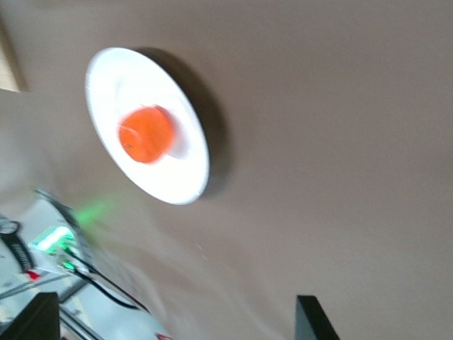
Q1. what correction lines the end effector up with the plate at column 125, row 82? horizontal and vertical
(a) right 94mm, up 115mm
(b) left 94mm, down 115mm
(c) left 94mm, up 115mm
(d) right 94mm, down 115mm
A1. c

Q2. 200mm forward along the gripper axis — would that still leave it short of the plate at column 125, row 82?
(a) No
(b) Yes
A2. b

